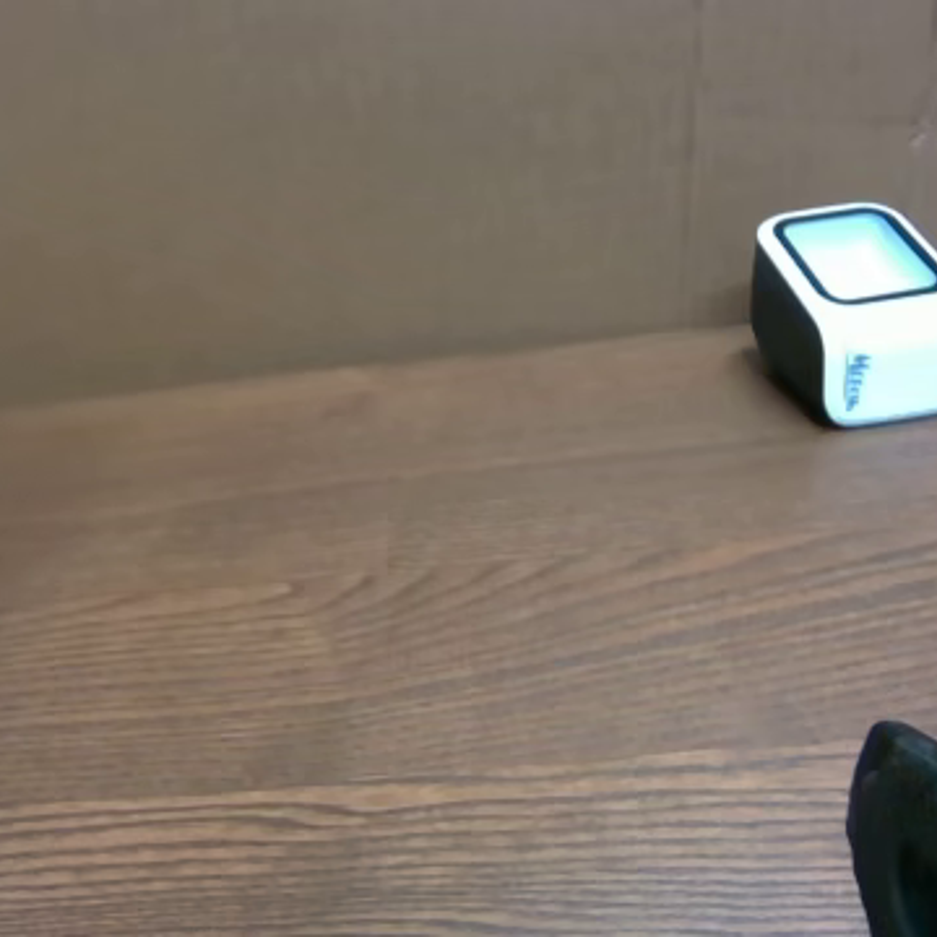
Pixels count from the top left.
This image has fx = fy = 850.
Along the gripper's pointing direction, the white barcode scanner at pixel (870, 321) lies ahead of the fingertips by 35.9 cm.
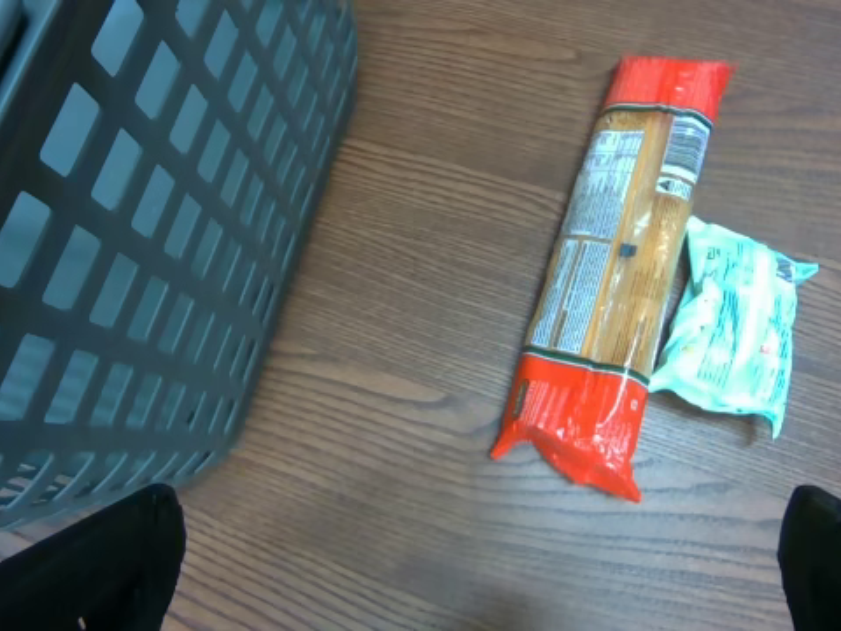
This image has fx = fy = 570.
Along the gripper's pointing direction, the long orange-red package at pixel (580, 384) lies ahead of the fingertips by 20.8 cm.
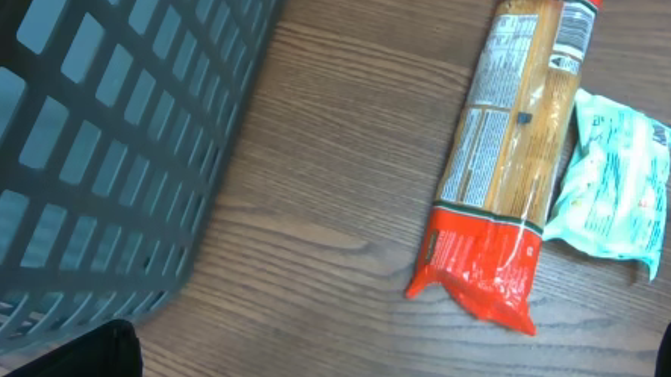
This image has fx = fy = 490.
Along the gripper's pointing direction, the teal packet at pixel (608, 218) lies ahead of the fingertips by 21.7 cm.
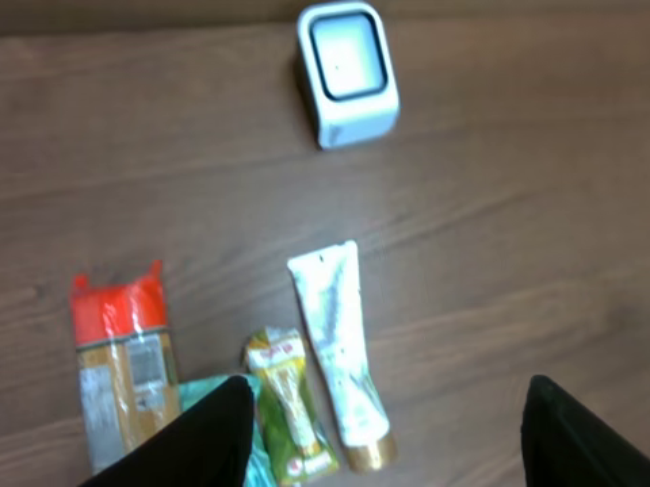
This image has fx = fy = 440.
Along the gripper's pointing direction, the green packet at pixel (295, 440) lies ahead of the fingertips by 19.6 cm.
